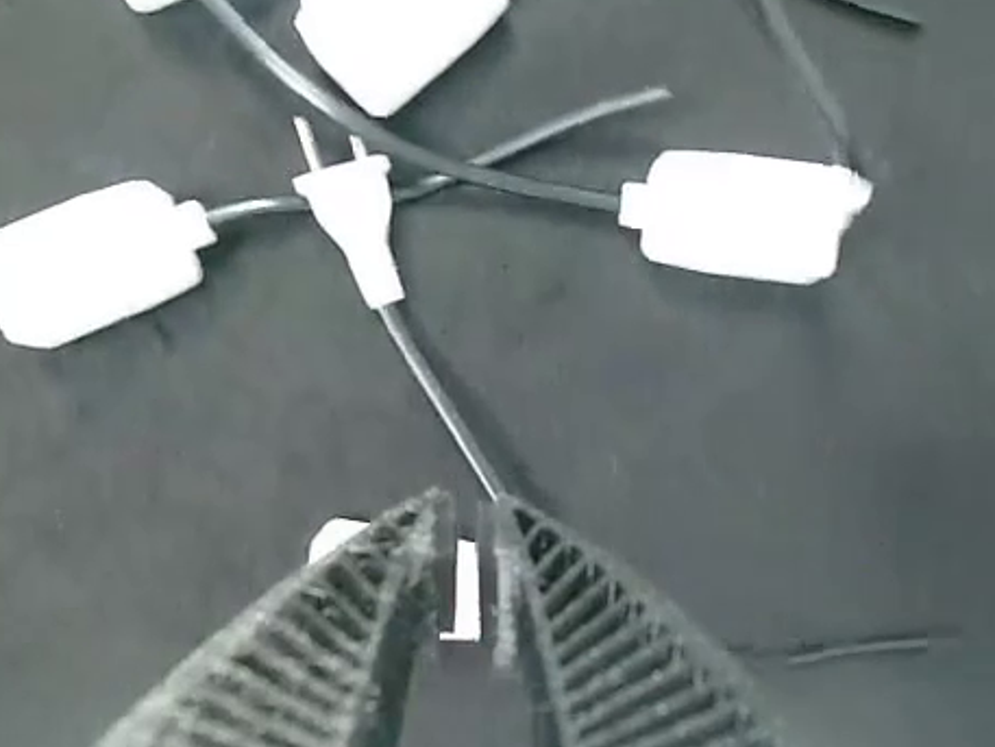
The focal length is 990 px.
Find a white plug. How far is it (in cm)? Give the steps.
Location: (351, 212)
Edge pixels: (313, 216), (393, 208)
Size in the image = sqrt((393 - 313)^2 + (216 - 208)^2) = 80 px
Real size ≈ 2.2 cm
Distance from the camera = focal length * real size / size in the image = 990 * 2.2 / 80 = 27.2 cm
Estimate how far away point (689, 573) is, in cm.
28.4
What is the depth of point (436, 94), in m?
0.28
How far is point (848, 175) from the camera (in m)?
0.26
